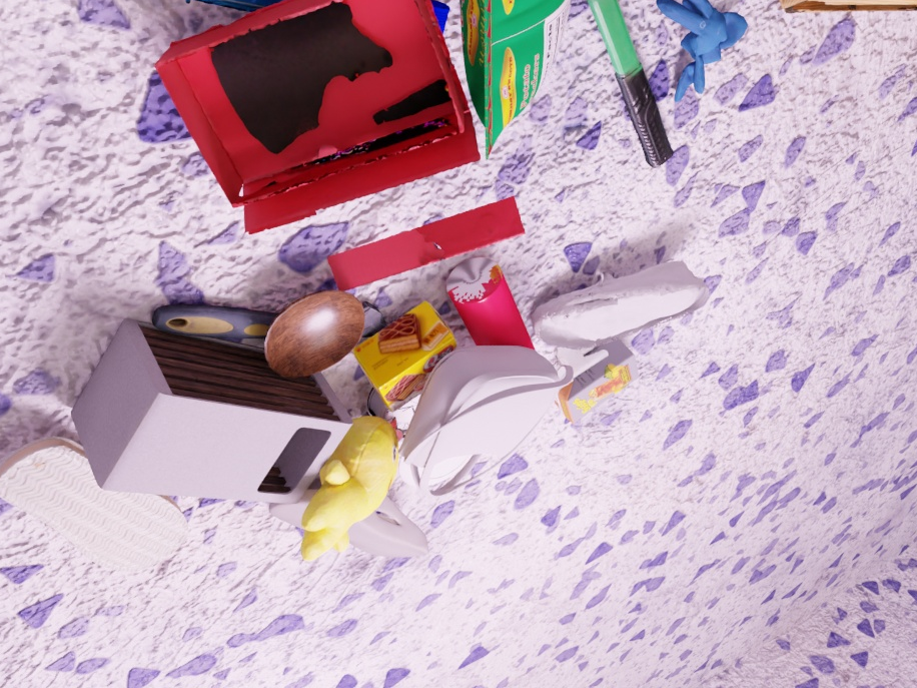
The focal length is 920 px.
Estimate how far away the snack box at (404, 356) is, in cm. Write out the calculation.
Opposite edges: (371, 394), (453, 335)
True span across the view ~ 11.7 cm
Span in pixels = sqrt((453 - 371)**2 + (394 - 335)**2) = 101 px
Depth = focal length * true span / span in pixels = 920 * 11.7 / 101 = 106.6 cm
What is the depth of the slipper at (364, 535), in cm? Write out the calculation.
Opposite edges: (269, 506), (427, 551)
True span across the view ~ 21.4 cm
Span in pixels = sqrt((427 - 269)**2 + (551 - 506)**2) = 164 px
Depth = focal length * true span / span in pixels = 920 * 21.4 / 164 = 120.0 cm
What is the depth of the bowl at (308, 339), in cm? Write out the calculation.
Opposite edges: (266, 359), (362, 305)
True span across the view ~ 11.6 cm
Span in pixels = sqrt((362 - 266)**2 + (359 - 305)**2) = 110 px
Depth = focal length * true span / span in pixels = 920 * 11.6 / 110 = 97.0 cm
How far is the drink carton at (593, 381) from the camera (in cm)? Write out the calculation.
Opposite edges: (630, 350), (564, 416)
True span across the view ~ 13.6 cm
Span in pixels = sqrt((630 - 564)**2 + (416 - 350)**2) = 93 px
Depth = focal length * true span / span in pixels = 920 * 13.6 / 93 = 134.5 cm
